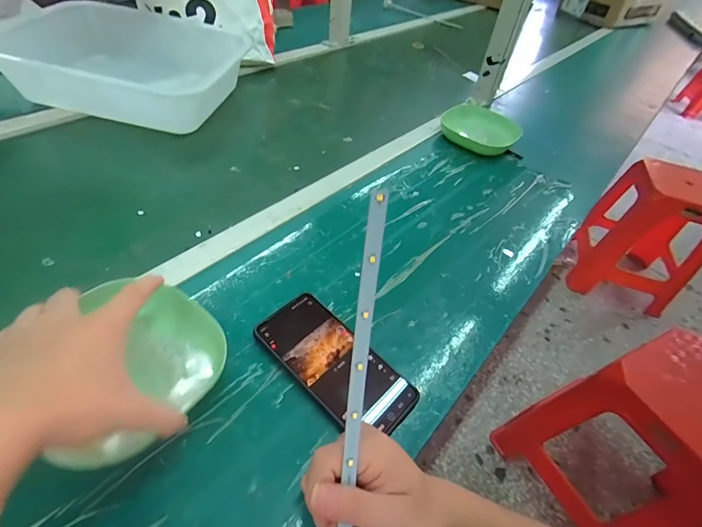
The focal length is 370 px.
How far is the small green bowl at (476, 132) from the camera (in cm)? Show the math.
Edge pixels: (442, 114), (514, 144)
Physical size parallel to the image plane ~ 15.0 cm
Apparent size = sqrt((514 - 442)**2 + (144 - 114)**2) = 78 px
Distance = focal length * physical size / apparent size = 370 * 15.0 / 78 = 71.2 cm
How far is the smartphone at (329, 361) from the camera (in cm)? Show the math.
Edge pixels: (273, 313), (398, 425)
Physical size parallel to the image plane ~ 16.5 cm
Apparent size = sqrt((398 - 273)**2 + (425 - 313)**2) = 168 px
Distance = focal length * physical size / apparent size = 370 * 16.5 / 168 = 36.3 cm
